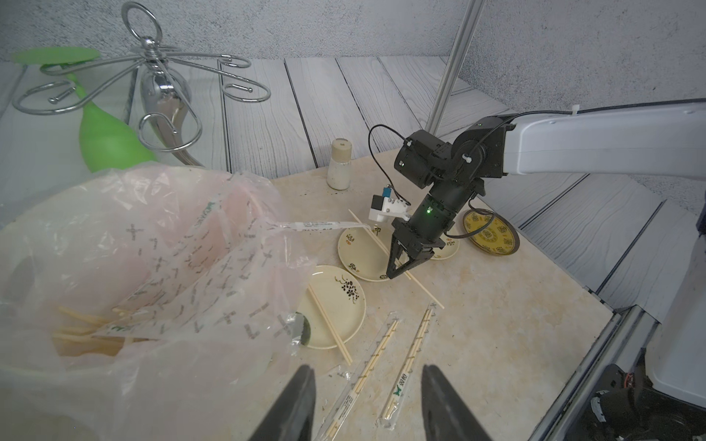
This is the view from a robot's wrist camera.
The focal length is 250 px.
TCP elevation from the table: 32 centimeters
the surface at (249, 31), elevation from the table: 28 centimeters
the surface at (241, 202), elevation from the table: 24 centimeters
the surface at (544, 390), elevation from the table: 0 centimeters
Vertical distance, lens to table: 42 centimeters
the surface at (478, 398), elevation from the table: 0 centimeters
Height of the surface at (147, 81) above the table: 28 centimeters
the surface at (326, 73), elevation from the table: 21 centimeters
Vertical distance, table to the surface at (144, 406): 24 centimeters
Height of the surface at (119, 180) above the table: 24 centimeters
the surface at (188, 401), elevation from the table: 23 centimeters
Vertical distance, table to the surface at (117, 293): 19 centimeters
